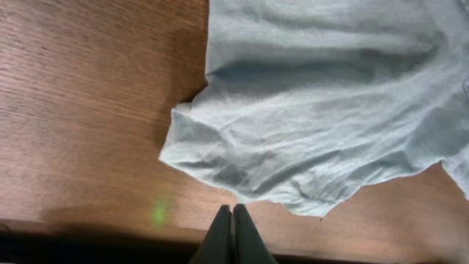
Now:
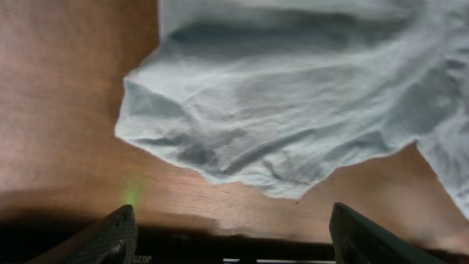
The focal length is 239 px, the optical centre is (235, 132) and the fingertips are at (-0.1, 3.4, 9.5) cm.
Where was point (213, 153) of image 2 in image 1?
[245, 174]
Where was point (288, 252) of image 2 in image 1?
out of view
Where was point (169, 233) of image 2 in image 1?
[195, 248]
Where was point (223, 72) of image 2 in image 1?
[259, 103]
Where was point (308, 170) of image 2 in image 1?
[333, 189]
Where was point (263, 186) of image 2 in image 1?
[290, 204]
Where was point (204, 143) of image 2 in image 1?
[237, 165]
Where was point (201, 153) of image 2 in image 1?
[235, 174]
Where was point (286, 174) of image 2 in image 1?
[312, 192]
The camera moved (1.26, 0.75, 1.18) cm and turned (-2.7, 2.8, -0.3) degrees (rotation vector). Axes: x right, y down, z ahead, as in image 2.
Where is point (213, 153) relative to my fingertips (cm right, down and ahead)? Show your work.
Same point in image 1: (245, 174)
Lens distortion: small
Without the rotation = (245, 174) rotated by (2.7, -2.8, 0.3) degrees = (233, 162)
Parallax in x = 233 - 213 = 20 px
Pixels from centre = 233 - 235 = -2 px
Depth = (focal length · move right - pixels from centre · move ahead) / parallax = (239 · 1.26 - (-2) · 1.18) / 20 = (301.14 - (-2.36)) / 20 = 303.5 / 20 = 15.2 cm
Right of the camera = (x - centre x) · depth / focal length = (213 - 235) · 15.2 / 239 = -1.4 cm
Down from the camera = (y - centre y) · depth / focal length = (153 - 132) · 15.2 / 239 = 1.3 cm
Offset = (right, down, depth) - fingertips = (-1.4, 1.3, 15.2) - (-0.1, 3.4, 9.5) = (-1.3, -2.1, 5.7) cm
Between the fingers? no
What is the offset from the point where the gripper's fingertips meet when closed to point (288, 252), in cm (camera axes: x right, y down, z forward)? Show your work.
Same point in image 1: out of view, so can't triangulate
Depth by eye ≈ 29.6 cm
Right of the camera = (x - centre x) · depth / focal length = (288 - 235) · 29.6 / 239 = 6.6 cm
Down from the camera = (y - centre y) · depth / focal length = (252 - 132) · 29.6 / 239 = 14.9 cm
Offset = (right, down, depth) - fingertips = (6.6, 14.9, 29.6) - (-0.1, 3.4, 9.5) = (6.7, 11.5, 20.1) cm
Between the fingers? no
